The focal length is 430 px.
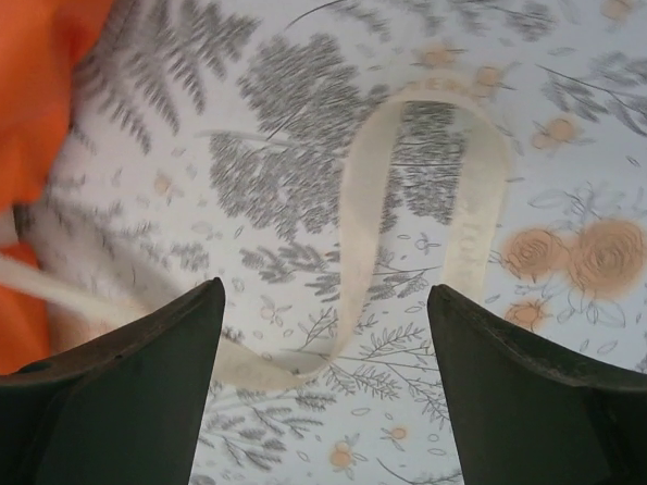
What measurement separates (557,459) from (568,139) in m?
0.199

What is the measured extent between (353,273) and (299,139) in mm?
81

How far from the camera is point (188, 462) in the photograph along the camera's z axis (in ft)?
0.385

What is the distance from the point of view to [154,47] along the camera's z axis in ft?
0.714

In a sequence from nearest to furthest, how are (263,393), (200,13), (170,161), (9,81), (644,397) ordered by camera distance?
(644,397) < (9,81) < (200,13) < (170,161) < (263,393)

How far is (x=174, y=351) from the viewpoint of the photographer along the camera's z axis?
0.342ft

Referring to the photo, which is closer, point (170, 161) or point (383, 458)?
point (170, 161)

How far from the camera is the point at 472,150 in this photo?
0.224m

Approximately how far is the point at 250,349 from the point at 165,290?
0.062 meters

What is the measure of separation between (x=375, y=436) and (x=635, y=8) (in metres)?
0.276

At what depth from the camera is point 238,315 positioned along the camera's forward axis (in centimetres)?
25.7

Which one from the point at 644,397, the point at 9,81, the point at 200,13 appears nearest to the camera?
the point at 644,397

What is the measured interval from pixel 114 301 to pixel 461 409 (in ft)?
0.715

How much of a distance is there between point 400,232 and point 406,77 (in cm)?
8.1

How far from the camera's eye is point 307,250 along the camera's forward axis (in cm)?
24.4

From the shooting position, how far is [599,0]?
0.663 feet

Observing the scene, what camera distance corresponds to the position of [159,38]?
21.6 centimetres

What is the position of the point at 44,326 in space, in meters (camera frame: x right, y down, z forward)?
(-0.162, 0.049, 0.248)

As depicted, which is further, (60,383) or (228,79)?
(228,79)

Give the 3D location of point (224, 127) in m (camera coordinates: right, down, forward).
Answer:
(-0.053, -0.061, 0.227)

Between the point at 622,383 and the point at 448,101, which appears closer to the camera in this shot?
the point at 622,383

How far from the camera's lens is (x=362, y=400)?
0.269m

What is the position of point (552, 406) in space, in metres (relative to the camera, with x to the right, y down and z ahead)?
(0.036, 0.026, 0.067)
